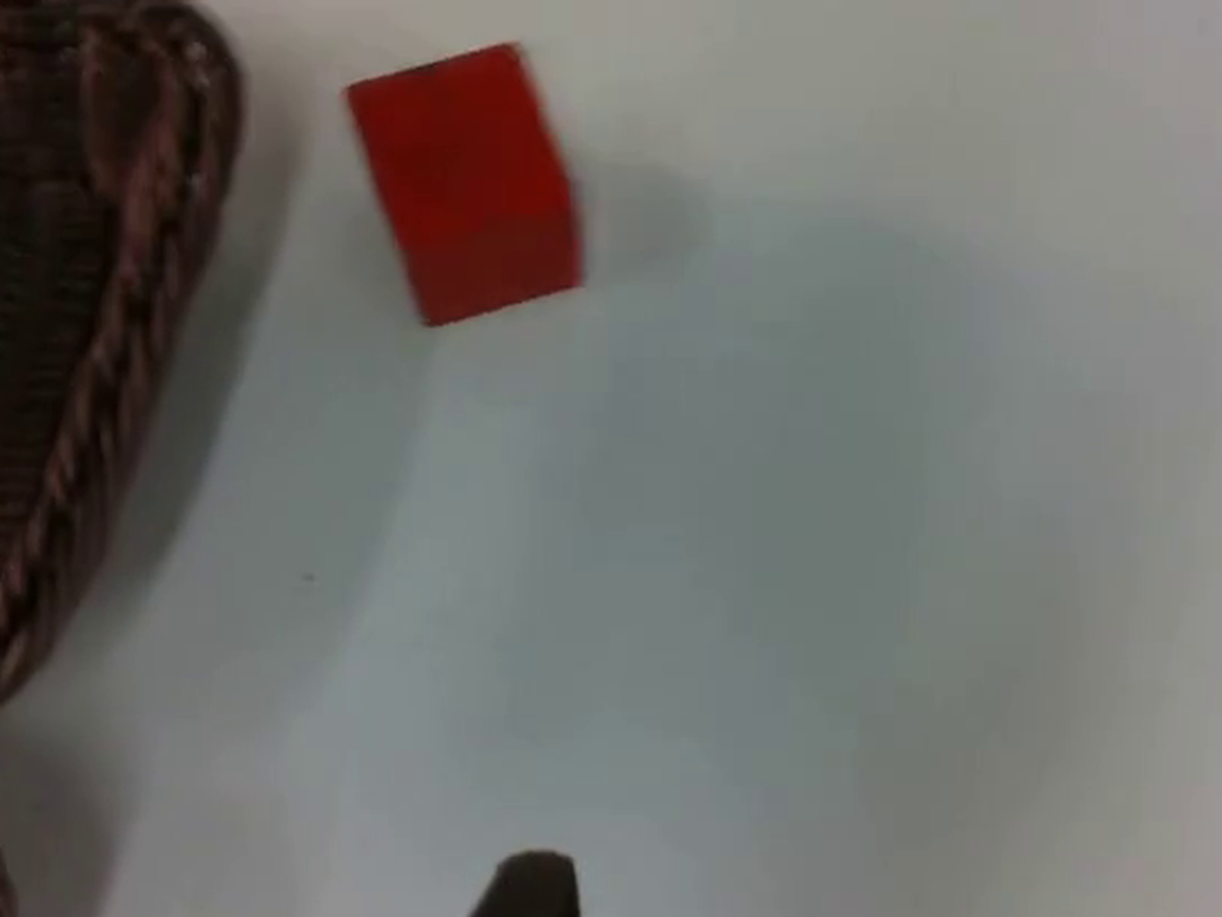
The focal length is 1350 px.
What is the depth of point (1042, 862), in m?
0.355
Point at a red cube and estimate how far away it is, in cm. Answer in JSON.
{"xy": [473, 184], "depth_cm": 34.9}
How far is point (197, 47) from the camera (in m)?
0.334
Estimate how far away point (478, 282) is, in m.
0.373
